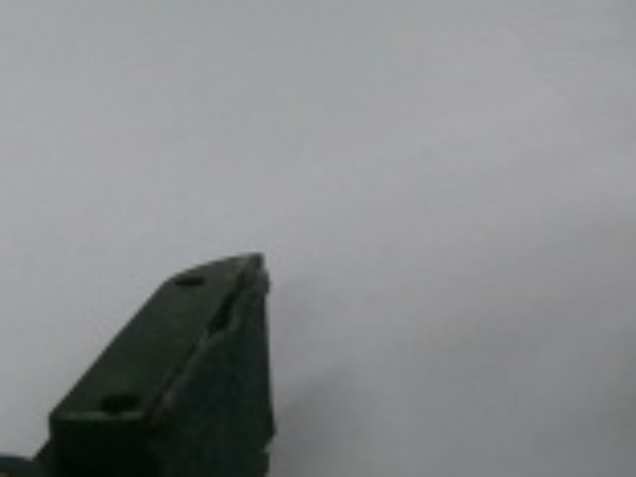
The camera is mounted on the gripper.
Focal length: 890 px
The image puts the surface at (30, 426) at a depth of ten centimetres.
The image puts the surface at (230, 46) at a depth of fifteen centimetres.
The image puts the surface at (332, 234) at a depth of thirteen centimetres.
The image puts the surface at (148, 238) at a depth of thirteen centimetres.
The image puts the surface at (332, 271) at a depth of twelve centimetres.
